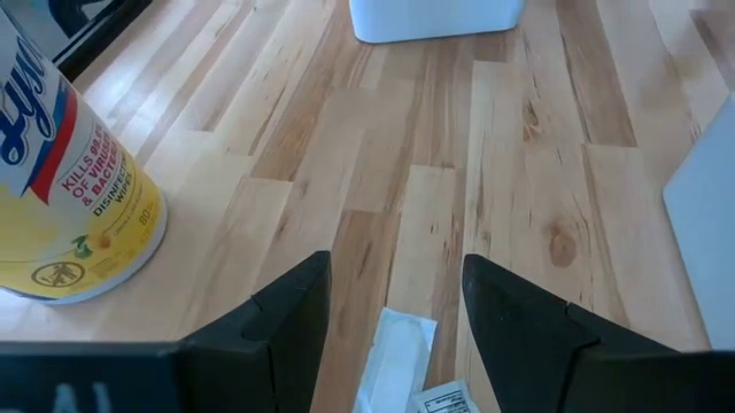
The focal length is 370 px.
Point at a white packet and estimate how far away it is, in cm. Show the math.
Pixel: (395, 351)
Edges: (367, 358), (425, 375)
Size in pixels = √((425 − 367)² + (375 − 358)²) = 60 px
Actual size ≈ 3.4 cm
Distance from the camera = focal length × actual size / size in pixels = 370 × 3.4 / 60 = 21.0 cm
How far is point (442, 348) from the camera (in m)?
0.216
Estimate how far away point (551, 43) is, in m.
0.379
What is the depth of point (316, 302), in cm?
8.4
